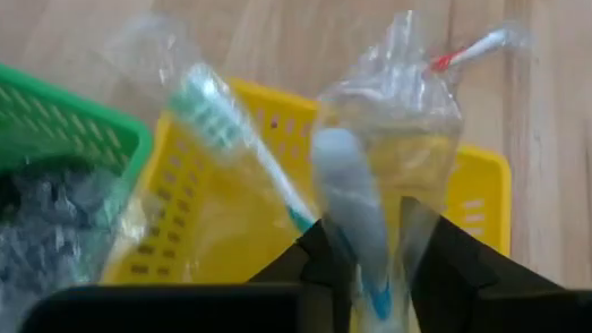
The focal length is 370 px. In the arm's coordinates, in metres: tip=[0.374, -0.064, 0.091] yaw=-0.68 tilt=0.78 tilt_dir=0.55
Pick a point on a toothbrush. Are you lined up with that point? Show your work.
Toothbrush: at (205, 107)
Where the gripper would land, going straight down: (308, 243)
Error right in the picture ≈ -0.054 m
Error up in the picture ≈ 0.040 m
Picture right, in the arm's axes = (cos(yaw), sin(yaw)) = (cos(-0.68), sin(-0.68)) = (0.778, -0.629)
Picture up, in the arm's axes = (-sin(yaw), cos(yaw)) = (0.629, 0.778)
Move = error right × picture right + error up × picture up = -0.054 × (0.778, -0.629) + 0.040 × (0.629, 0.778) = (-0.017, 0.065) m
New position = tip + move = (0.374, -0.064) + (-0.017, 0.065) = (0.357, 0.001) m
Distance to move = √((-0.017)² + 0.065²) = 0.067 m
Lined up (within 0.02 m)? 0.067 ≥ 0.02, so no
